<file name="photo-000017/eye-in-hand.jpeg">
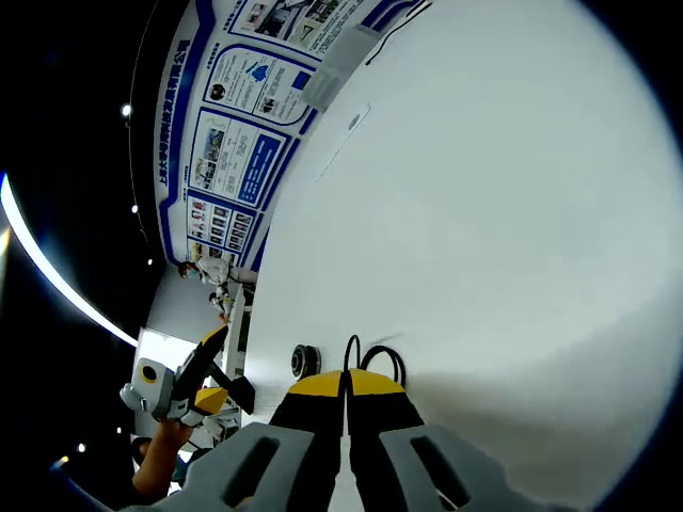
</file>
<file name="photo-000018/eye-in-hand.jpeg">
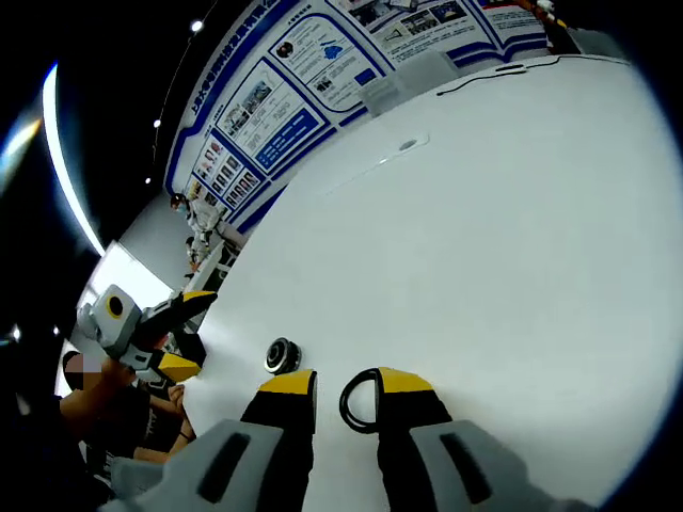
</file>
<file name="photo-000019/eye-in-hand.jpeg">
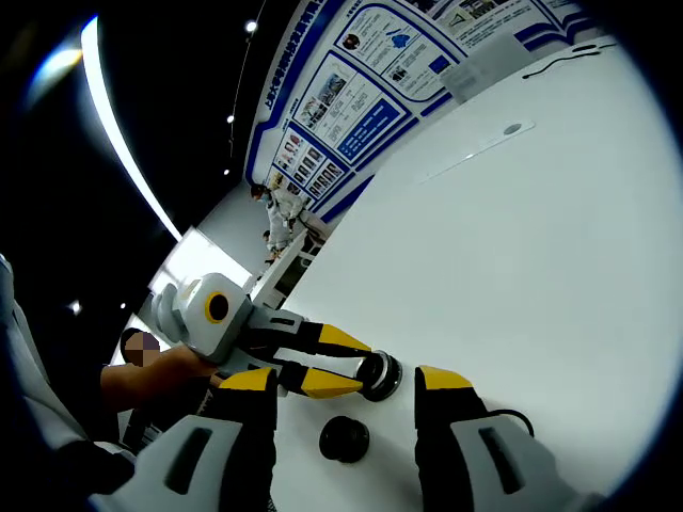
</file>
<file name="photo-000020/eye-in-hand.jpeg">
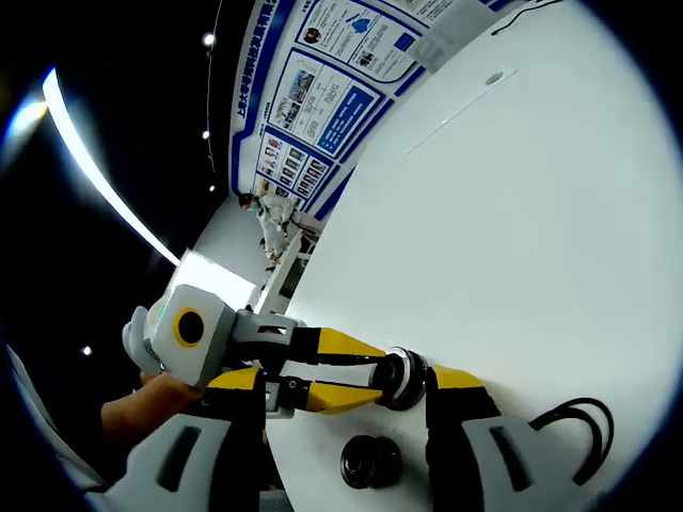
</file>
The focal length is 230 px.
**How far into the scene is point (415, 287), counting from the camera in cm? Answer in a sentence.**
The depth is 18.4 cm.

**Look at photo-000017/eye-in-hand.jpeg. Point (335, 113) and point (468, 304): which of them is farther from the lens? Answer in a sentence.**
Point (335, 113) sits farther back.

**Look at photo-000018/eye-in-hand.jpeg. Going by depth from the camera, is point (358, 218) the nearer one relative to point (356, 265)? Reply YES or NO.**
NO

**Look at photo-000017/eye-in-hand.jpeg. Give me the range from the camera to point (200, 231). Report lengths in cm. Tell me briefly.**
Estimated at 300.5 cm.

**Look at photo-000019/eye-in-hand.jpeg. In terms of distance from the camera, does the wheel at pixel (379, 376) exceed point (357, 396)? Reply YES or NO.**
NO

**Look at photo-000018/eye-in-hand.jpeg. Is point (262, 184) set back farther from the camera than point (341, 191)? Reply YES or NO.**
YES

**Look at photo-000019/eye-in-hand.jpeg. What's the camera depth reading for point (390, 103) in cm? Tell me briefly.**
Depth: 174.2 cm.

